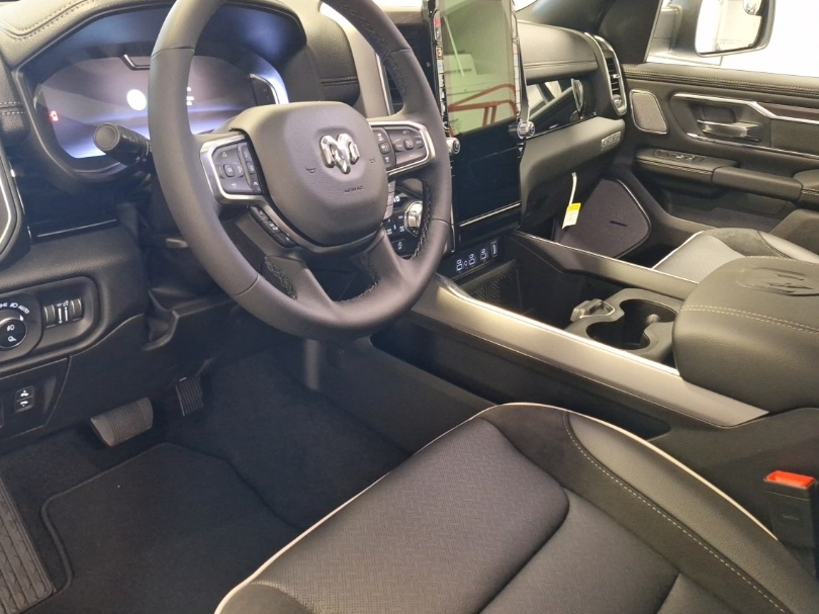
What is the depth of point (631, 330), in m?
0.922
